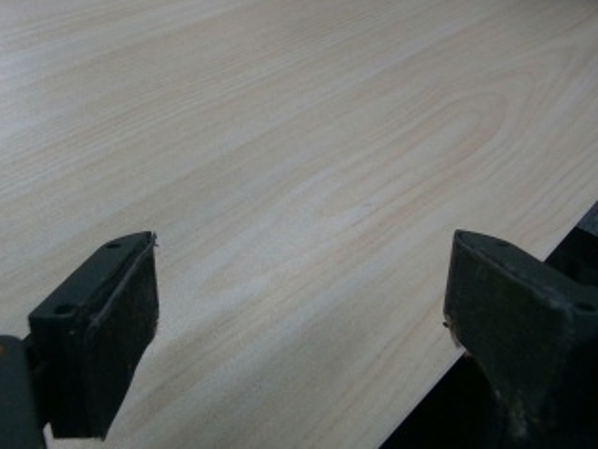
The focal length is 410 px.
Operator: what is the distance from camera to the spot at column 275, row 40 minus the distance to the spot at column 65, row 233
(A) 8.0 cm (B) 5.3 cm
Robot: A
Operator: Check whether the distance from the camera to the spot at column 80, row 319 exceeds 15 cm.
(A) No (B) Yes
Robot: A
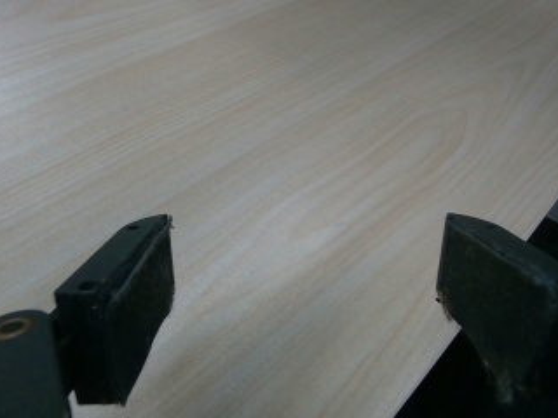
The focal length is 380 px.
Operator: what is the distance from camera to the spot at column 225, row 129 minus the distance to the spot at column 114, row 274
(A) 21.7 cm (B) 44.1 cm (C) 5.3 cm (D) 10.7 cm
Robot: D
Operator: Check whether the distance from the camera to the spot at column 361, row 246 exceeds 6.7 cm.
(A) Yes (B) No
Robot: A
